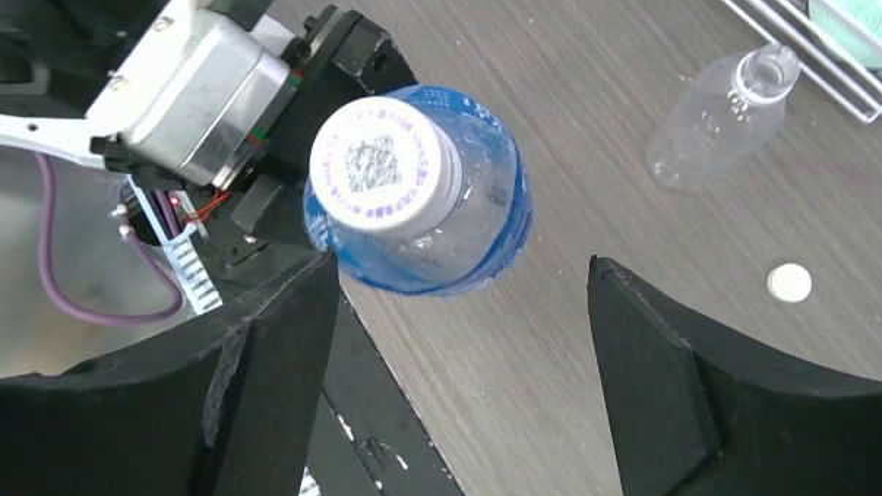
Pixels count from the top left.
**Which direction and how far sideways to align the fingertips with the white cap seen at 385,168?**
1.5 cm left

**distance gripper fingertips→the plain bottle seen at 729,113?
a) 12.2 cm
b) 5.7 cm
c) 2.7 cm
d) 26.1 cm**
d

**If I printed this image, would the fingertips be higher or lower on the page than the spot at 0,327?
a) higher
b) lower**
a

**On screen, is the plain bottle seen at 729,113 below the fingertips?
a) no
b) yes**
a

